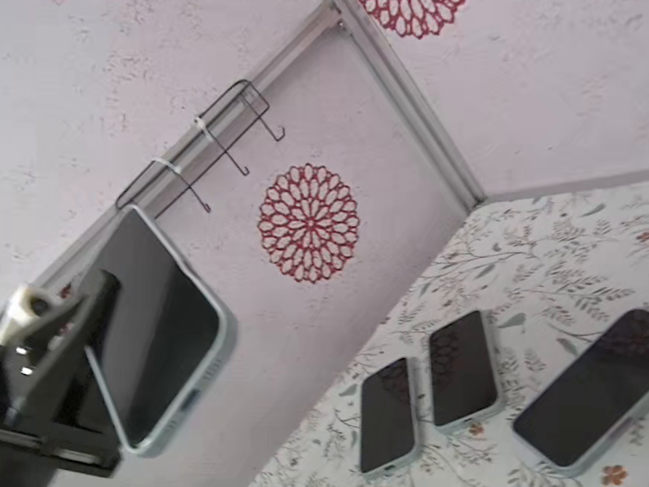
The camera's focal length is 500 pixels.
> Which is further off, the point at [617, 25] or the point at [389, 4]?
The point at [389, 4]
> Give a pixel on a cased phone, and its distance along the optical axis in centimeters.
[160, 329], 23.1cm
